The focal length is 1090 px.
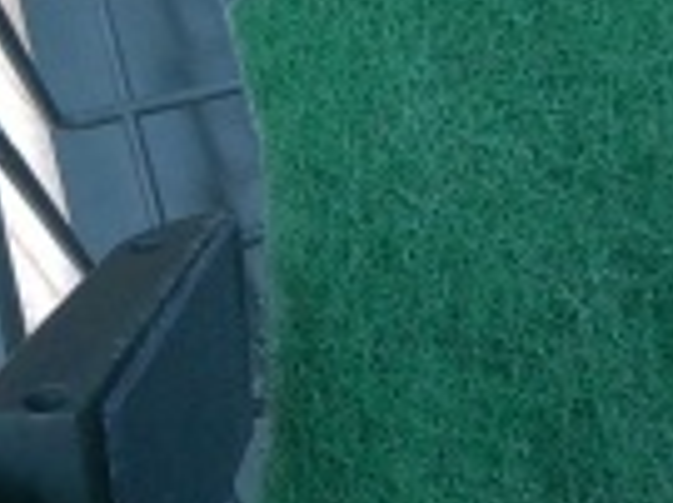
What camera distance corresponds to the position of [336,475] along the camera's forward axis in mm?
85

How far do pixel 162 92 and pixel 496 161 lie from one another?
12.1 cm

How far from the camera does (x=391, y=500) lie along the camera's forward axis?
0.272 feet

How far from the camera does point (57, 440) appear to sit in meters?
0.070

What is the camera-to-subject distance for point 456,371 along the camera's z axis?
0.275 ft

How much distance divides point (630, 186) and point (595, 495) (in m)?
0.024

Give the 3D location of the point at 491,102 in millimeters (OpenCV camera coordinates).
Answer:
(13, -12, 88)

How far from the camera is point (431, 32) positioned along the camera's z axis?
0.091 metres

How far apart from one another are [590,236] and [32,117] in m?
0.172

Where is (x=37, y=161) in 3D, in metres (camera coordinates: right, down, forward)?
(-0.059, -0.018, 0.228)

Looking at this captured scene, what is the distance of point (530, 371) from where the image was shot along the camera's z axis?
0.082 meters

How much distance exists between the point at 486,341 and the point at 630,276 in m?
0.012

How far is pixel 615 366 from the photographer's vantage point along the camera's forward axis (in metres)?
0.081

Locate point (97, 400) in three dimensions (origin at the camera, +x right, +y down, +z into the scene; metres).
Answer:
(-0.015, 0.010, 0.072)

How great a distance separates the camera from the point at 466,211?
0.086 m

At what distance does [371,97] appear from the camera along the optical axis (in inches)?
3.61
